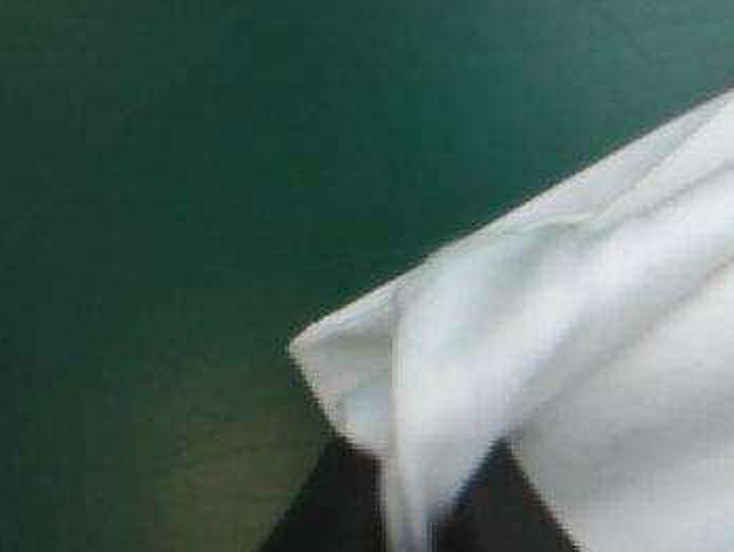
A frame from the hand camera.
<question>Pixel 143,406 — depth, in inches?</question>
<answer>6.6 in</answer>
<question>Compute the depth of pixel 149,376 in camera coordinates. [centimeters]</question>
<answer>16.7 cm</answer>
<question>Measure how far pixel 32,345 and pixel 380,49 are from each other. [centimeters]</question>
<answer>7.3 cm</answer>
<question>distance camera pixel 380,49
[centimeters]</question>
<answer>15.5 cm</answer>
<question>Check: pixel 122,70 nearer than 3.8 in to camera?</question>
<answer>no</answer>
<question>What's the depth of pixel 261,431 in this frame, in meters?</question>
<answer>0.163 m</answer>
